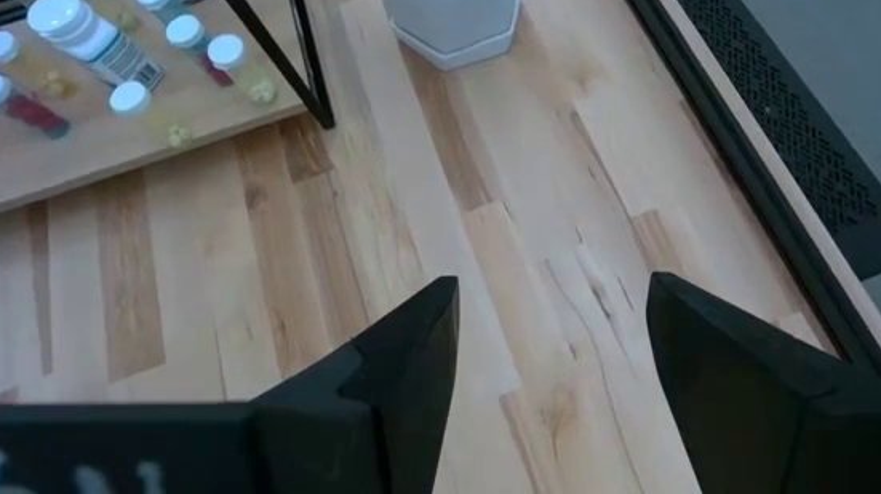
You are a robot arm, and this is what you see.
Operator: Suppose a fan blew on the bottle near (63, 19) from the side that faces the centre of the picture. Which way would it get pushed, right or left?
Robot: left
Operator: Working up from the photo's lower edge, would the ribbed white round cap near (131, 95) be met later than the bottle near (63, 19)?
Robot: no
